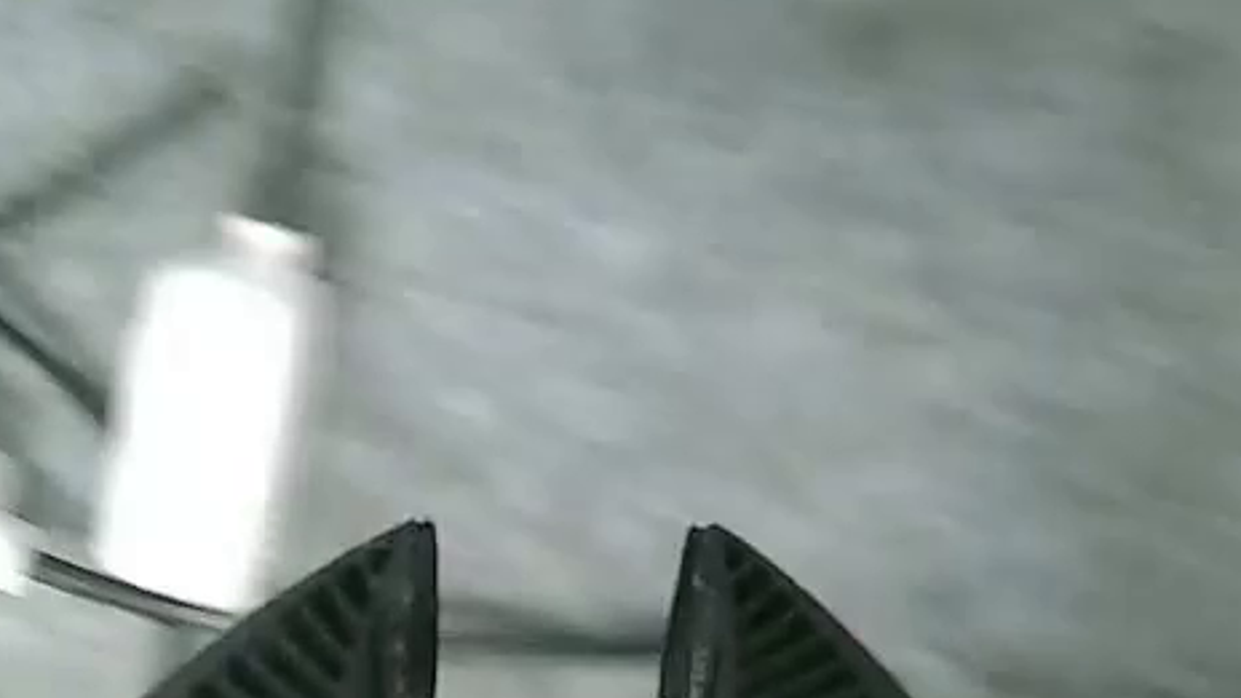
How wide does the white plug located at x=228, y=324 measure? Measure in inches.

1.1 inches

Checking: how far is the white plug located at x=228, y=324 from my camera right now? Measure in inches.

7.0 inches

how long the white plug located at x=228, y=324 in real life
Measure in inches.

2.5 inches

